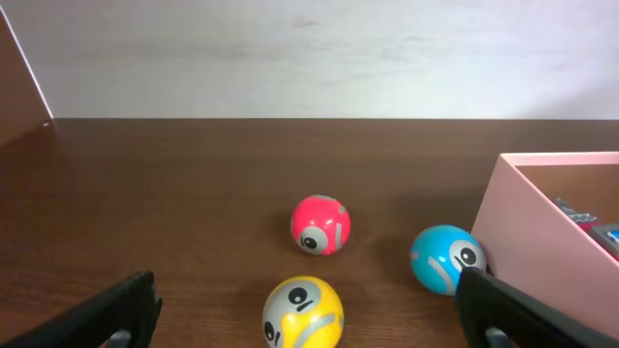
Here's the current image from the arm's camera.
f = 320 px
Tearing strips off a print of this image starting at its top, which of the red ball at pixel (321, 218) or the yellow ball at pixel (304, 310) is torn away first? the red ball
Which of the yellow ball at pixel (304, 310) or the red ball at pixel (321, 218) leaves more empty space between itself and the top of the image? the yellow ball
